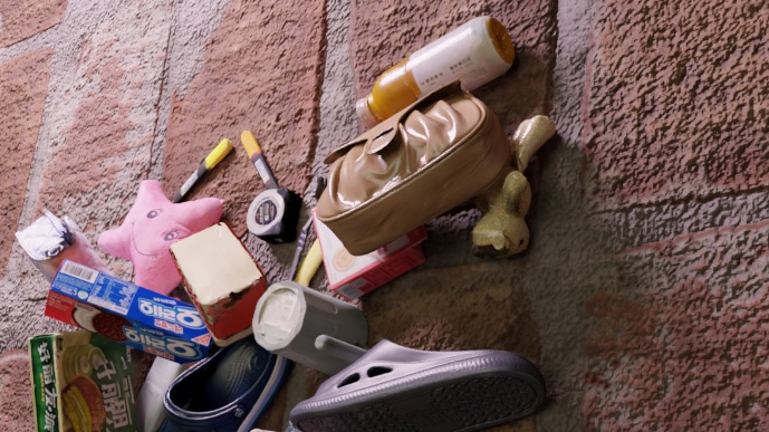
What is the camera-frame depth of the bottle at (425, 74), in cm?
114.2
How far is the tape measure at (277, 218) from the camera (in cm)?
127.2
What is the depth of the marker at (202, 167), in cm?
141.4
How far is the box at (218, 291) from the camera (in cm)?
122.4
